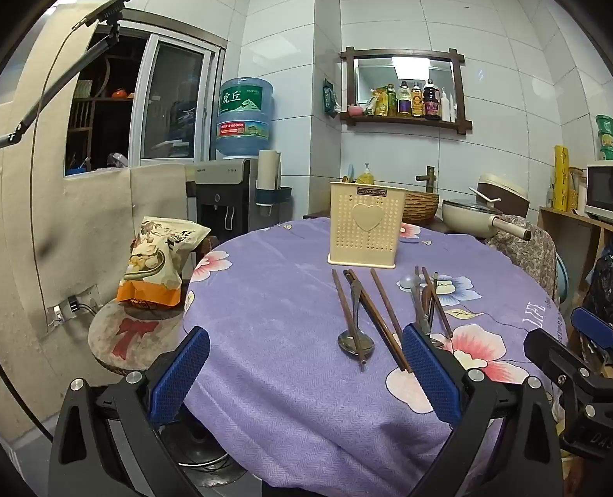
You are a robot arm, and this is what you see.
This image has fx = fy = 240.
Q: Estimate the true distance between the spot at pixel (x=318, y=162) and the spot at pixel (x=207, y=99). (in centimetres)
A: 70.5
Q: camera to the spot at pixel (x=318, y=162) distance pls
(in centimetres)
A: 113.1
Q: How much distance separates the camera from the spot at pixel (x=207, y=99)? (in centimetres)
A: 101.7
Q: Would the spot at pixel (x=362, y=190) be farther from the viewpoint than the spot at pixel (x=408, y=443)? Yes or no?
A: yes
